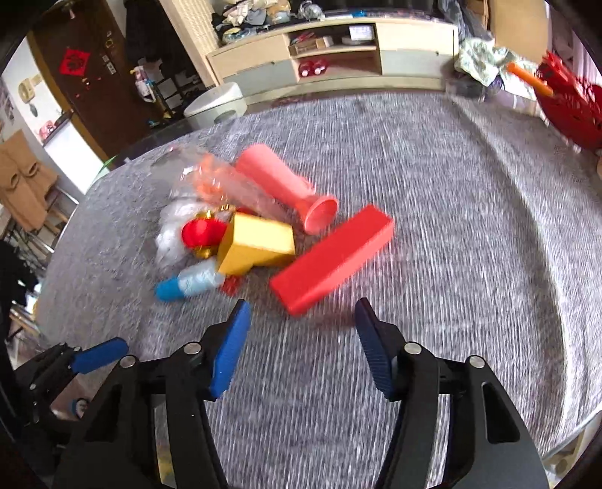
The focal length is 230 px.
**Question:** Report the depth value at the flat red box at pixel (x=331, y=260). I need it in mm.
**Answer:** 123

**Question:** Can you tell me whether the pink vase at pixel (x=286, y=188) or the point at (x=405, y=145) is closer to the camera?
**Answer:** pink vase at pixel (x=286, y=188)

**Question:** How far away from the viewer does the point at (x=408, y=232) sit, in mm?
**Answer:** 141

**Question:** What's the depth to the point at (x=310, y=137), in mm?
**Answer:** 223

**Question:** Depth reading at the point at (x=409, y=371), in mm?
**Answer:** 64

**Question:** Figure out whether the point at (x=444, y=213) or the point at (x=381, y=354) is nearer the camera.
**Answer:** point at (x=381, y=354)

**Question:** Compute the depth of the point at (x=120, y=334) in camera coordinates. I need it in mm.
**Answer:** 152

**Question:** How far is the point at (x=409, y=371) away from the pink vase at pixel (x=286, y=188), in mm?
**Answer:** 131

